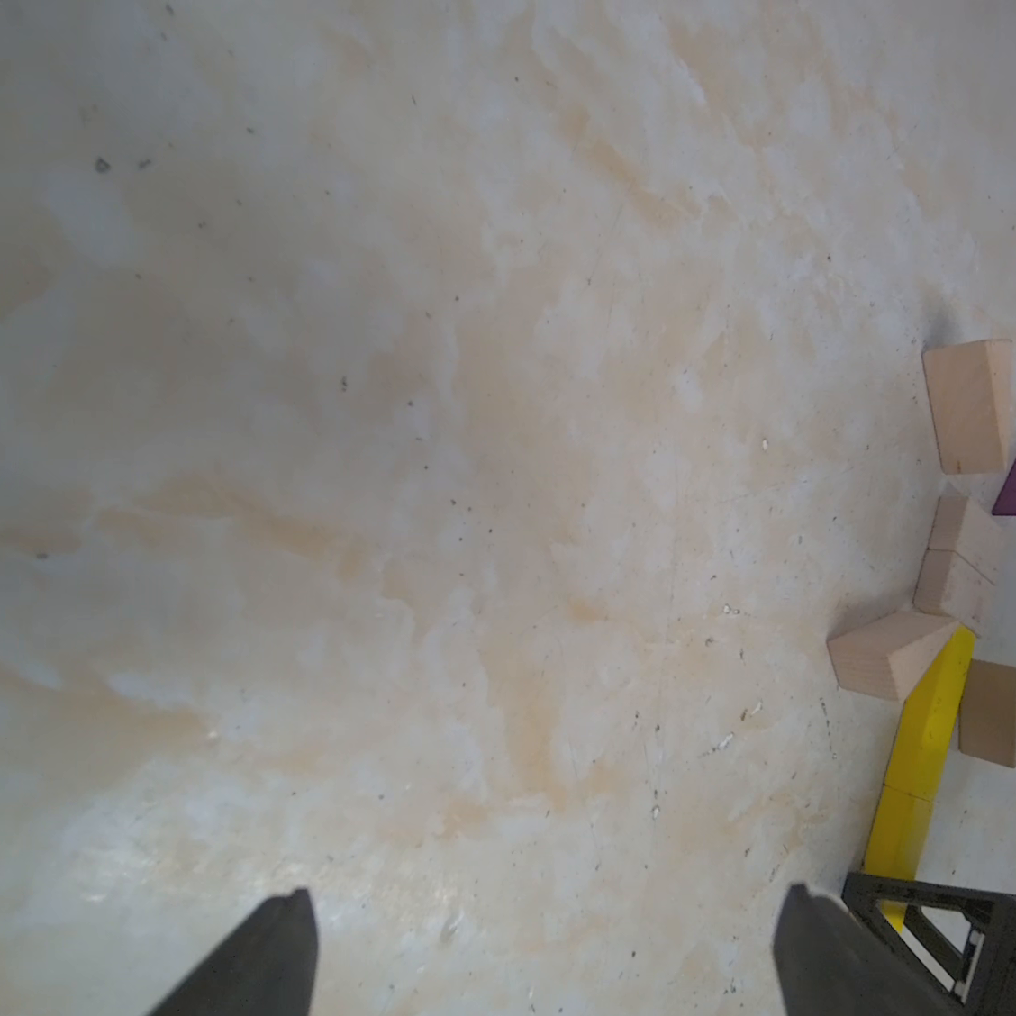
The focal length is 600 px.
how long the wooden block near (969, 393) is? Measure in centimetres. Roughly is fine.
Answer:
6 cm
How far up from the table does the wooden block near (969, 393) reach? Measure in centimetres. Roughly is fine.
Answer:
3 cm
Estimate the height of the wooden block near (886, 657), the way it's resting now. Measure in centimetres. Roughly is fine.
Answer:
3 cm
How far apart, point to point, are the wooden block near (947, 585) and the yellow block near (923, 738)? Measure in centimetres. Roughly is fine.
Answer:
7 cm
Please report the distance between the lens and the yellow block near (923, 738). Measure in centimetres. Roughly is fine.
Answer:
31 cm
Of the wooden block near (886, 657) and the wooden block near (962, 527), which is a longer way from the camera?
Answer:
the wooden block near (962, 527)
